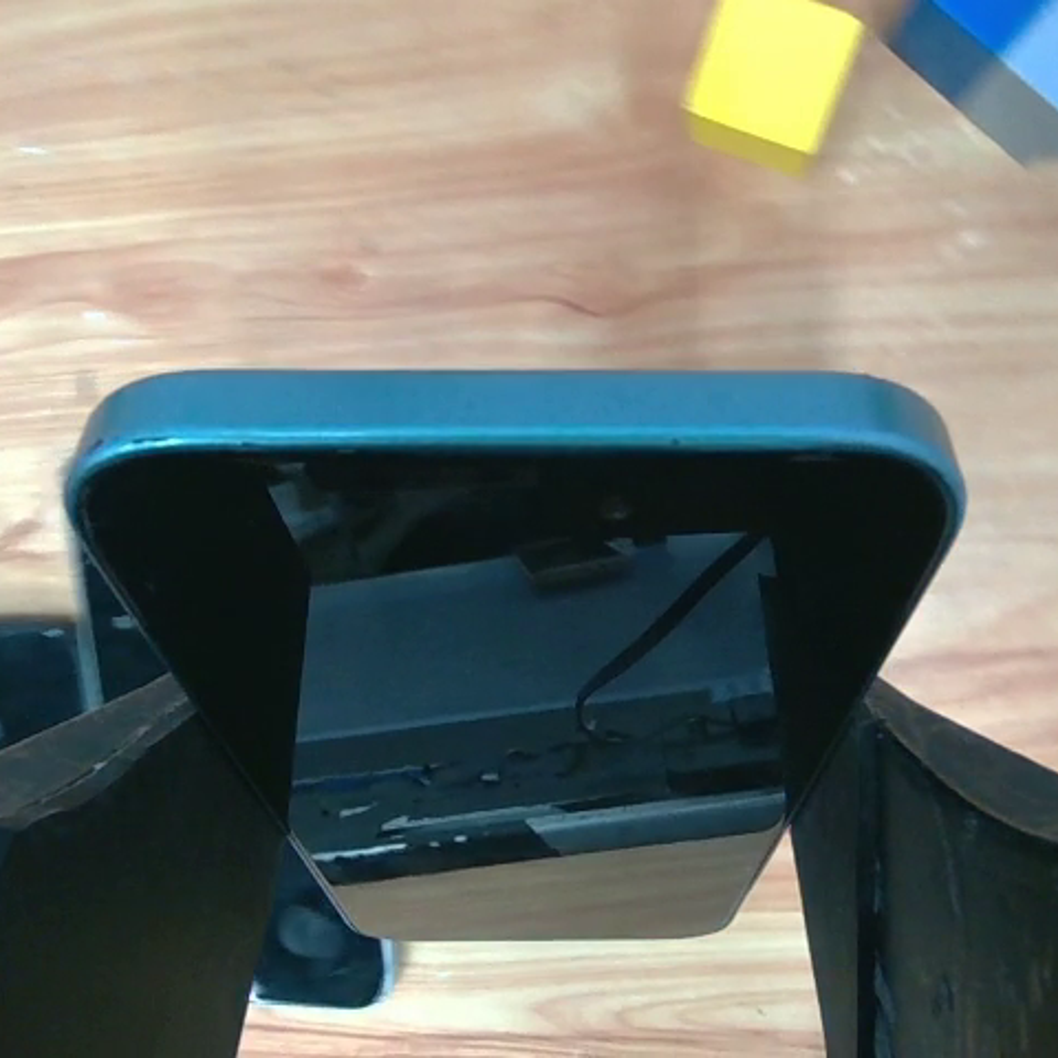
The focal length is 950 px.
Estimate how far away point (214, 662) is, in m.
0.090
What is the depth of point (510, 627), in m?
0.088
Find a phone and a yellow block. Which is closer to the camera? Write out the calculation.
Phone: at (521, 600), depth ≈ 8.4 cm
Yellow block: at (772, 67), depth ≈ 17.3 cm
Comparison: 8.4 < 17.3
Closer: phone
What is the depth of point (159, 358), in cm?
22.6
